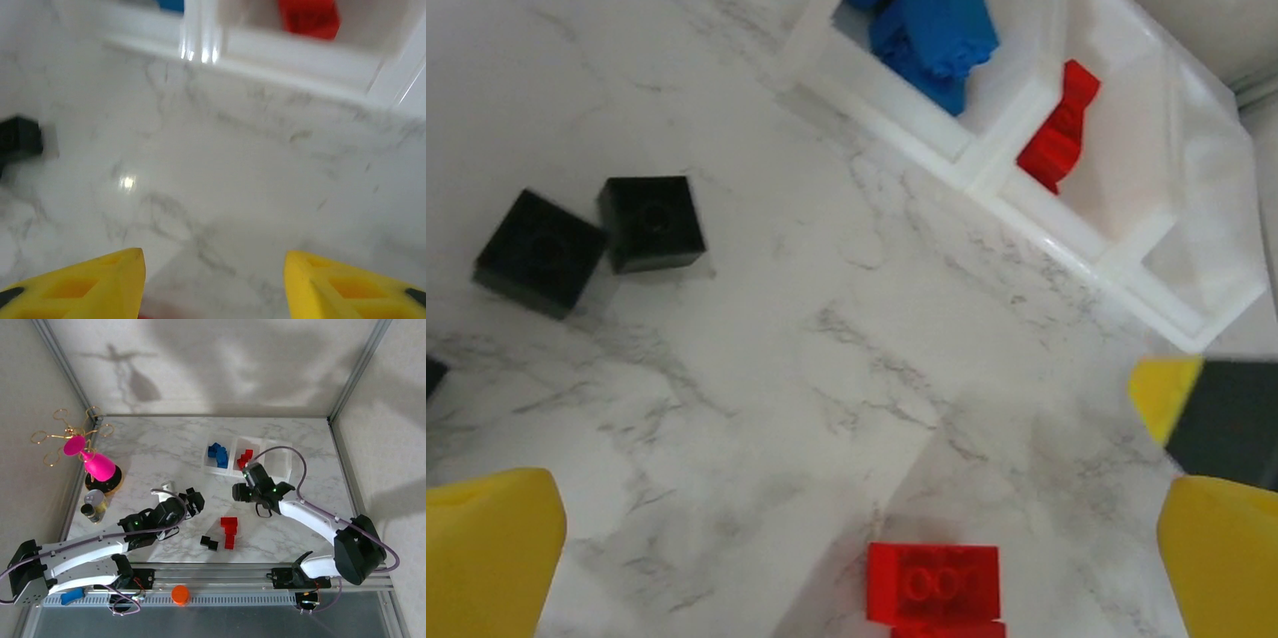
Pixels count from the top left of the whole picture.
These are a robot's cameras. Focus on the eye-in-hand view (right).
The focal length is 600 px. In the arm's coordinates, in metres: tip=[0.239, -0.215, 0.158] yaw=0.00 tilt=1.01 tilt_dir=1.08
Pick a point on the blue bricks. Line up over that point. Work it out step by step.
Blue bricks: pixel (924, 17)
Where the gripper would land: (605, 504)
Error right in the picture: about 0.111 m
Error up in the picture: about 0.246 m
Picture right, in the arm's axes = (cos(yaw), sin(yaw)) = (cos(0.00), sin(0.00)) = (1.000, 0.000)
Picture up, in the arm's axes = (-sin(yaw), cos(yaw)) = (0.000, 1.000)
Move = error right * picture right + error up * picture up = 0.111 * (1.000, 0.000) + 0.246 * (0.000, 1.000) = (0.111, 0.246) m
Target = tip + move = (0.239, -0.215) + (0.111, 0.246) = (0.350, 0.031) m
Length of the move = sqrt(0.111^2 + 0.246^2) = 0.270 m
Lined up before moving (within 0.02 m)? 0.270 >= 0.02, so no
